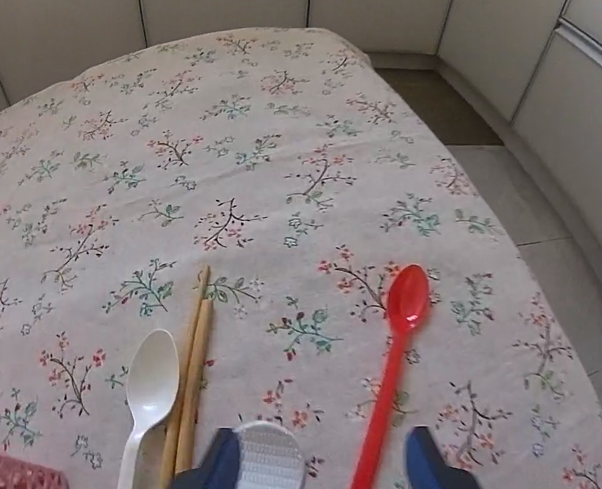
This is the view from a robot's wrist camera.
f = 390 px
Operator: Say the depth of the white spoon at x=144, y=404.
Robot: 19.6 centimeters
Operator: What depth does the camera see the floral tablecloth at x=222, y=144 at?
Robot: 34.9 centimeters
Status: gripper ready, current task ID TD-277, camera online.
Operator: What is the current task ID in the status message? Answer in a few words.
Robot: TD-277
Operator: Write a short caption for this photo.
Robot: Spoons and wooden sticks on a floral tablecloth
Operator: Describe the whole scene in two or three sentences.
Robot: A table covered with a flower-patterned cloth holds a white spoon, two wooden sticks like chopsticks and a long-handled red spoon. The tips of a gripper and a round whitish object are at the bottom edge, with part of a pink item in the lower left corner. Pale cabinets and a tiled floor are visible behind the table.
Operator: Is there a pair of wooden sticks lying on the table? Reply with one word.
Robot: Yes
